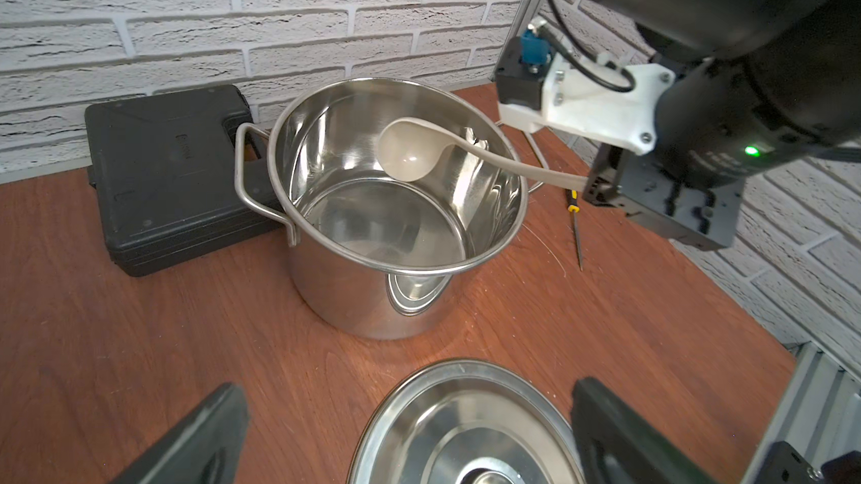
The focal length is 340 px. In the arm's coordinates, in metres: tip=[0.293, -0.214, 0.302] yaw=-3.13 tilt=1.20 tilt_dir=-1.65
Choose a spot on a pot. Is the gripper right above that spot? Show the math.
Pot: pixel (344, 289)
Going straight down, the gripper lands at: (336, 479)
Gap right in the image ≈ -0.018 m, after correcting for the viewing angle (in raw pixels, the point is right of the landing spot)
Gap up in the image ≈ 0.125 m
Image right, in the arm's axes = (cos(yaw), sin(yaw)) = (cos(-3.13), sin(-3.13)) = (-1.000, -0.012)
Image up, in the arm's axes = (-sin(yaw), cos(yaw)) = (0.012, -1.000)
Move = gap right · image right + gap up · image up = -0.018 · (-1.000, -0.012) + 0.125 · (0.012, -1.000) = (0.019, -0.125) m
Goal = tip + move = (0.293, -0.214) + (0.019, -0.125) = (0.312, -0.339) m
Length of the move = √(0.019² + (-0.125)²) = 0.126 m
Lined up (within 0.02 m)? 0.126 ≥ 0.02, so no
